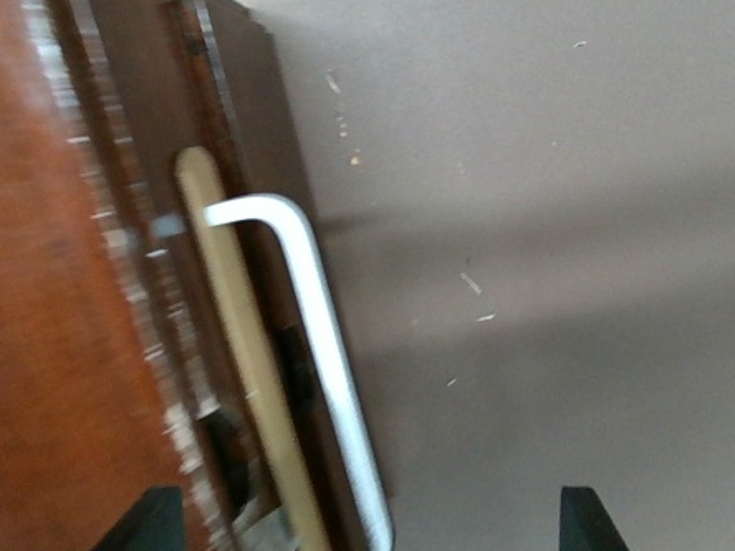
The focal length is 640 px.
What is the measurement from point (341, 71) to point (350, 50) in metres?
0.013

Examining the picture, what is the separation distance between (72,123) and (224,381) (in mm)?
92

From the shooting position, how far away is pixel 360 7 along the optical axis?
0.351 m

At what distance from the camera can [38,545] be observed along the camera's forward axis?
20.6 centimetres

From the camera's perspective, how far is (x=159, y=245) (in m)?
0.194

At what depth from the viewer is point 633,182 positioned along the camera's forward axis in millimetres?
361

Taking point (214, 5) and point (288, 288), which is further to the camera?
point (214, 5)

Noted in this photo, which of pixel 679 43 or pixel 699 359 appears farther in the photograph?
pixel 699 359

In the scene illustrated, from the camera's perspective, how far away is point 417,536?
0.437 meters

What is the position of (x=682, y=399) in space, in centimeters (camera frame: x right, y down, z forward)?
(20.0, 7.9, 39.3)

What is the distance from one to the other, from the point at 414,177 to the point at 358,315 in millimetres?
92

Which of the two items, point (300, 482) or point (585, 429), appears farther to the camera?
point (585, 429)

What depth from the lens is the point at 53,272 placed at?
181 millimetres

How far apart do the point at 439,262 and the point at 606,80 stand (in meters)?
0.141

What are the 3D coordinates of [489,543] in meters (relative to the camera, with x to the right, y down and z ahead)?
(0.083, 0.182, 0.434)

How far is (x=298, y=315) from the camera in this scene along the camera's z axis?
0.261 metres

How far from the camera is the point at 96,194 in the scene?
0.175 m

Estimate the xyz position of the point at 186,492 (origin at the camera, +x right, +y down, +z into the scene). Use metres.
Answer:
(-0.053, 0.064, 0.195)

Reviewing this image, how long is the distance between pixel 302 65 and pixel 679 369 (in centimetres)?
29.3

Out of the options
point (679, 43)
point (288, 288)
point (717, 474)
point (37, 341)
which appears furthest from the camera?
point (717, 474)

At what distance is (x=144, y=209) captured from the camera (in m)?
0.190

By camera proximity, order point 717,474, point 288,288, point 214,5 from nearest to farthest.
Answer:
point 288,288, point 214,5, point 717,474

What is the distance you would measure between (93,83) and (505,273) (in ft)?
0.865
